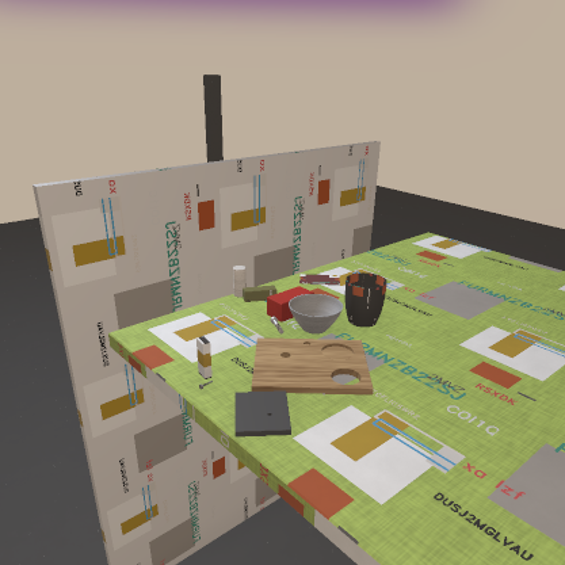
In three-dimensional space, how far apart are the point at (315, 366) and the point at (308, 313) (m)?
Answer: 0.175
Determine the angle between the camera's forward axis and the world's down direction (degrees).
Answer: 67
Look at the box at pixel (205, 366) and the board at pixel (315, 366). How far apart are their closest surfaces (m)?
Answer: 0.061
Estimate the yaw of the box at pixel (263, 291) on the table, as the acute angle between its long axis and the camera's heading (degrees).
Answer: 76
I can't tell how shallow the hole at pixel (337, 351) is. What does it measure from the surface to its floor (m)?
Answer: 0.005
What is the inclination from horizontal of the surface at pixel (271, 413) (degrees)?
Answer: 0
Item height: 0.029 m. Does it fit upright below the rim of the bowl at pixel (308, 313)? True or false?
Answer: True
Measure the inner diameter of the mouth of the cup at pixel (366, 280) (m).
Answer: 0.069
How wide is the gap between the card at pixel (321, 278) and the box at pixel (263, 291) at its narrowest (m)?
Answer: 0.083
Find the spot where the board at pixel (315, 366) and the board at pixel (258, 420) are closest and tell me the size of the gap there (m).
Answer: 0.006
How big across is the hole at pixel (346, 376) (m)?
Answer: 0.045
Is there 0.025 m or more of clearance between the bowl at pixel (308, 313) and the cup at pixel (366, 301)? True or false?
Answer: False
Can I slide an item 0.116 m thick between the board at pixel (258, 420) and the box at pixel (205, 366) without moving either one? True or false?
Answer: False
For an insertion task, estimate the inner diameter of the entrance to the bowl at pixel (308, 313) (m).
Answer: 0.091
